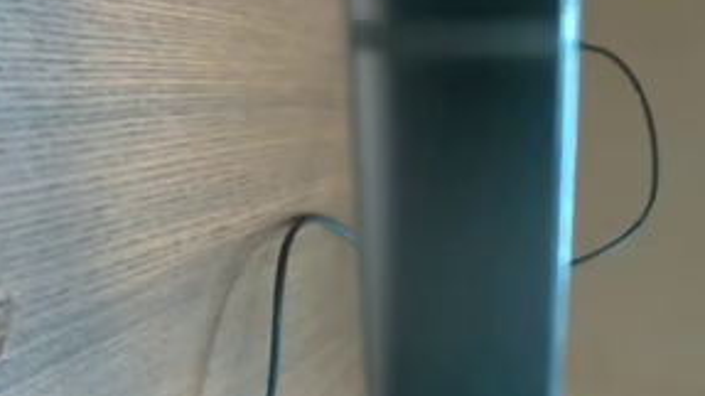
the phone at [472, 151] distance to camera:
5cm
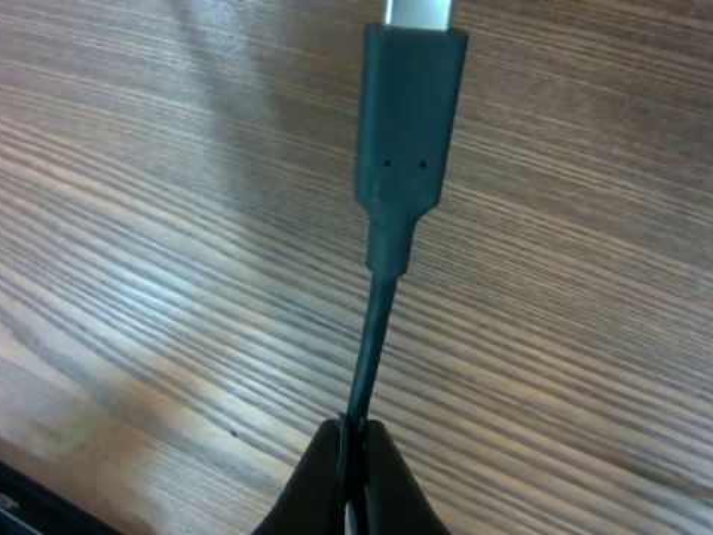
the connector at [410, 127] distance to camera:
8cm
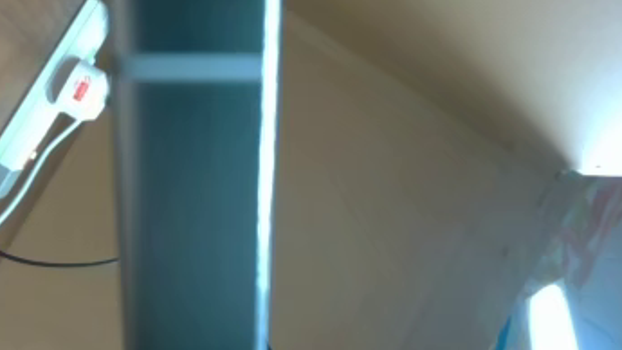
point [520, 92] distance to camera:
81cm
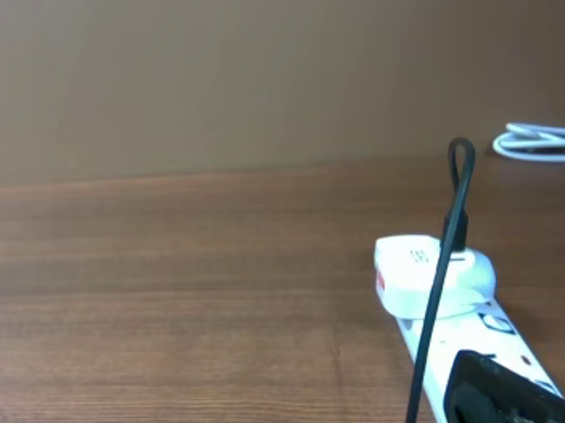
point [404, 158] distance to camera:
64cm
